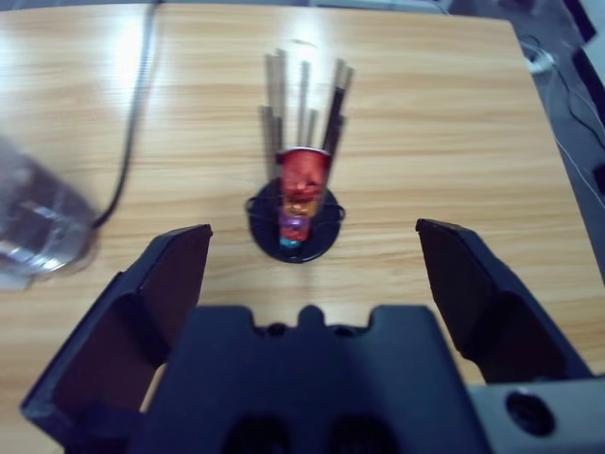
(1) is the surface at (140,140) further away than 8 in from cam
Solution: Yes.
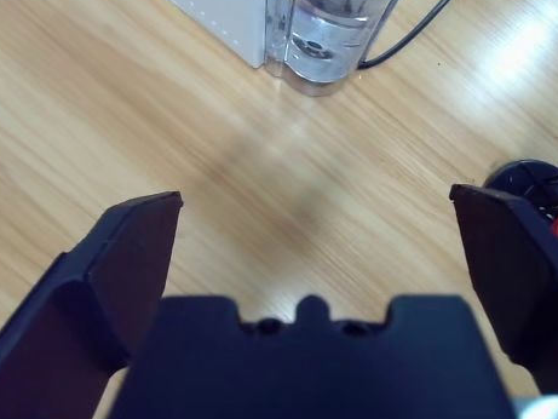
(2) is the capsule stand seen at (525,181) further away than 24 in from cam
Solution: No.
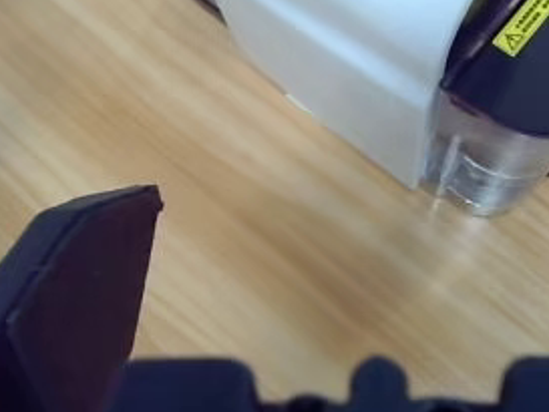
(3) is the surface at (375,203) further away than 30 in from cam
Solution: No.
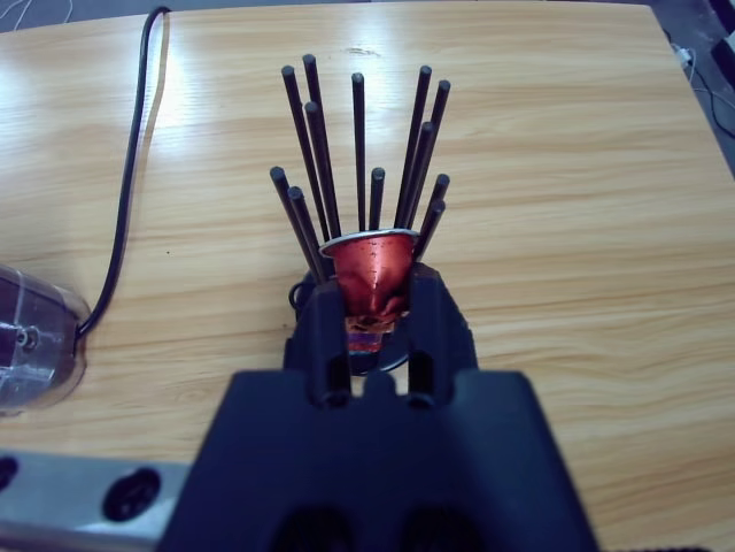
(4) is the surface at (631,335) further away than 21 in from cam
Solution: No.
